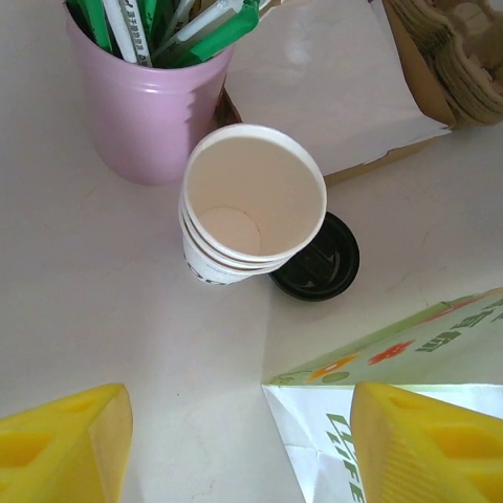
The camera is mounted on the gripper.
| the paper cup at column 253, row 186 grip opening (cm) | 8.7 |
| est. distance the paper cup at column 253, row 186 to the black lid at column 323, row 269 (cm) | 12.0 |
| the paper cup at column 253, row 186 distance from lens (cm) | 31.6 |
